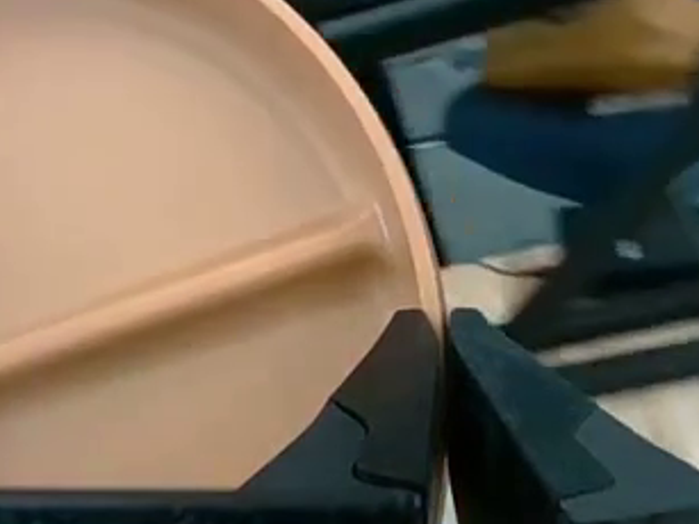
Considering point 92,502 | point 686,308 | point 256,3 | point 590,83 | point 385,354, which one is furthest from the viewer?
point 590,83

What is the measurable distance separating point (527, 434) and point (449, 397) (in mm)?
22

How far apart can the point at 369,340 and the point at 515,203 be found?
1.137 m

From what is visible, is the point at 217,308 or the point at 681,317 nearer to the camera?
the point at 217,308

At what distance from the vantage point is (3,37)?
0.460ft

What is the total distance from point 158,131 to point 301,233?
0.034 m

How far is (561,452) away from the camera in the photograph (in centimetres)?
6.5

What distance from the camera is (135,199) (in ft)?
0.450

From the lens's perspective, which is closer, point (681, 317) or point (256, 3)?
point (256, 3)

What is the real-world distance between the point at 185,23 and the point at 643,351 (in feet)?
1.454

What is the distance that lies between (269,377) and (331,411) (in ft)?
0.193

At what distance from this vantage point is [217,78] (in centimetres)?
13.7

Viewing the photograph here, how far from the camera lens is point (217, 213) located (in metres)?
0.136

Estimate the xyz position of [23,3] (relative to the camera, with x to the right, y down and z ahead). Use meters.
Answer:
(-0.064, -0.051, 0.140)

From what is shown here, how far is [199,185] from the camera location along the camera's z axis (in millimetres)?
136

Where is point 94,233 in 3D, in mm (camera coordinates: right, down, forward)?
(-48, -5, 137)

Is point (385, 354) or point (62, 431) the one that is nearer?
point (385, 354)

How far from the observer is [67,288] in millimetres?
137

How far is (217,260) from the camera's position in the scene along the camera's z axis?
135 mm

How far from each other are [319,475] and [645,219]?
1.311ft

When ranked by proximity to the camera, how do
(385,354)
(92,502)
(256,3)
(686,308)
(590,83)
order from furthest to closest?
1. (590,83)
2. (686,308)
3. (256,3)
4. (385,354)
5. (92,502)

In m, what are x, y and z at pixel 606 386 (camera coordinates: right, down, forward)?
(0.172, 0.082, 0.498)

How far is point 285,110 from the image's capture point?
134mm
